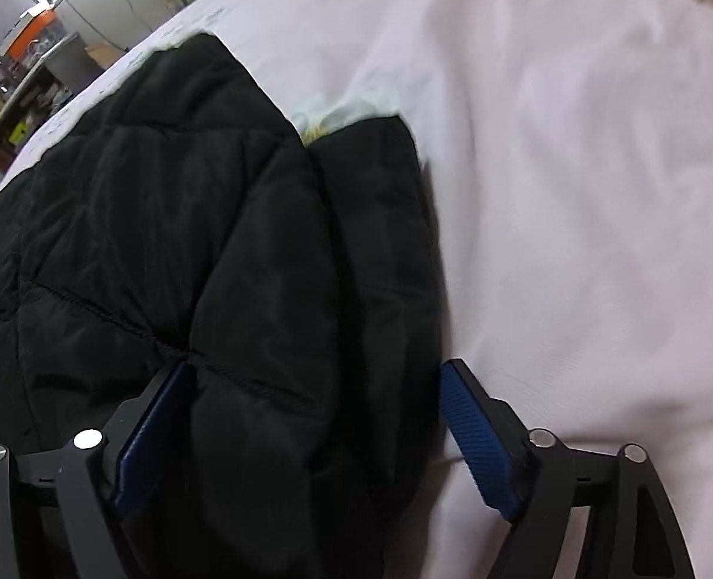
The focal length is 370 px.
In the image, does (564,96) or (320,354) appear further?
(564,96)

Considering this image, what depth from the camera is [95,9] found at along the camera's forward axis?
3.376ft

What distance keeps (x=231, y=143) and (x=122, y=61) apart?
982mm

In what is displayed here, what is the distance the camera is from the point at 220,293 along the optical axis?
10.9cm

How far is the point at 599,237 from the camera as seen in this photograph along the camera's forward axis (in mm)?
123

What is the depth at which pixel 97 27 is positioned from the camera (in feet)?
3.67

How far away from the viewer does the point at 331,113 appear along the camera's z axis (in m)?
0.21

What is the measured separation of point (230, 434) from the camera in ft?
0.29

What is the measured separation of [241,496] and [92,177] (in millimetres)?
146

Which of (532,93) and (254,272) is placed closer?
(254,272)

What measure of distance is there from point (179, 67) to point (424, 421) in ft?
0.60

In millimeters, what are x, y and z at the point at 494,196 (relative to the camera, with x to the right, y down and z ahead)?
(62, -40, 149)

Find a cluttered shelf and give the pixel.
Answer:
(14, 107)

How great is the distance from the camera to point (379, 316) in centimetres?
11.5

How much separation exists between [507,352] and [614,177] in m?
0.10

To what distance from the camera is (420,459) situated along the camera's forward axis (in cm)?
10.9

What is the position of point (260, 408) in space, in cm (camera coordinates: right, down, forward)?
(-2.5, 3.3, 9.3)
